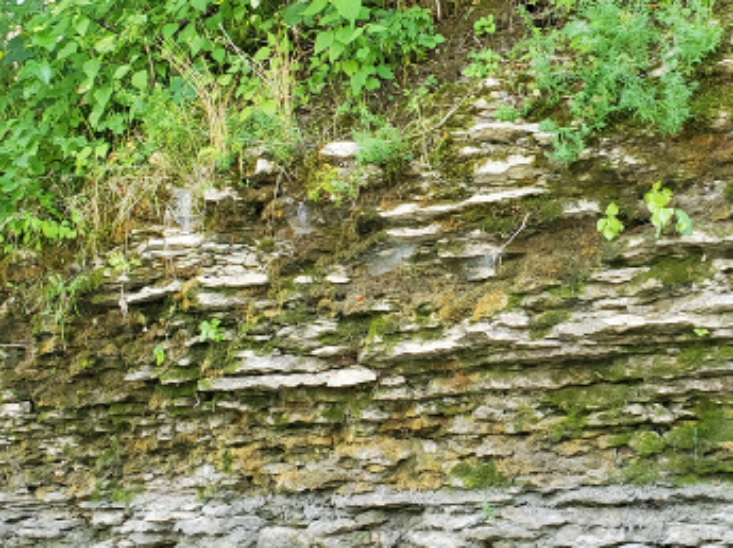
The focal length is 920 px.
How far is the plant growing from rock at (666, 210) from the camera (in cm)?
416.0
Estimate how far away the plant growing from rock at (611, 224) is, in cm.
429.3
